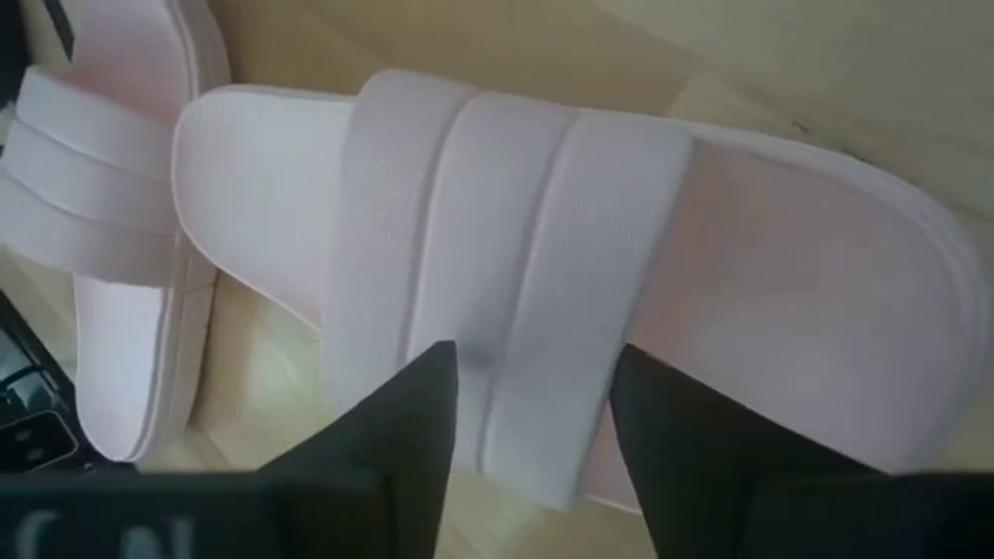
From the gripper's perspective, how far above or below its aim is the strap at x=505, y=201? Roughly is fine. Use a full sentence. The gripper's vertical error to the strap at x=505, y=201, expressed in its own frame, is 3 centimetres up.
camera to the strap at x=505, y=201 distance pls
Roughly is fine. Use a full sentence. From where the picture was taken, the strap at x=505, y=201 is about 10 centimetres away.
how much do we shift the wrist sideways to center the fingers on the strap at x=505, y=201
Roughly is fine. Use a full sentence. Compared with the fingertips, the strap at x=505, y=201 sits off to the side by 1 centimetre left.
